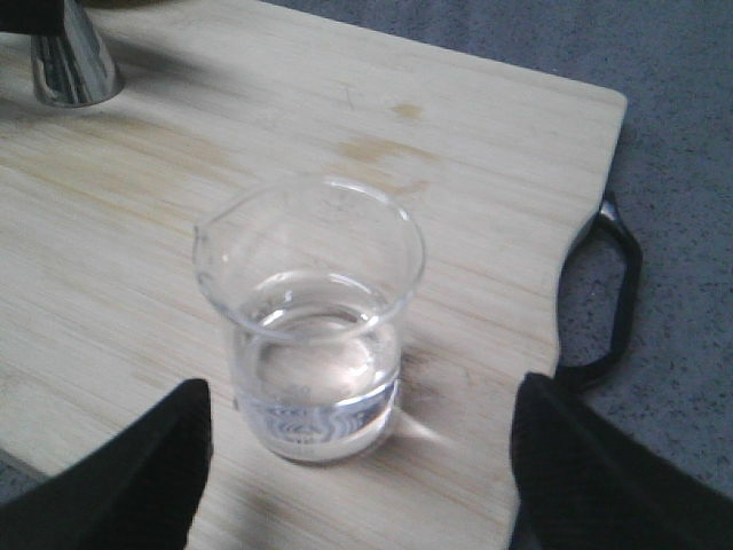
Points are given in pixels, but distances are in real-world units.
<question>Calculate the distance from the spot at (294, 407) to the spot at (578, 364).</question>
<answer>4.1 inches</answer>
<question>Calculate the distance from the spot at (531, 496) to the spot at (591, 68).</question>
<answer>12.4 inches</answer>
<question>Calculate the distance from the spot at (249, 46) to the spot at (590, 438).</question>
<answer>11.1 inches</answer>
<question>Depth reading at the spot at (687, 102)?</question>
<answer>12.9 inches</answer>
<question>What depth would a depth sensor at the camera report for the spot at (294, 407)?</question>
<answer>5.7 inches</answer>
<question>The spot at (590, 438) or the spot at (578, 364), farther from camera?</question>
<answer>the spot at (578, 364)</answer>
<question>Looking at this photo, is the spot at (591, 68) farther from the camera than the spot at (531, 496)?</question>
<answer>yes</answer>
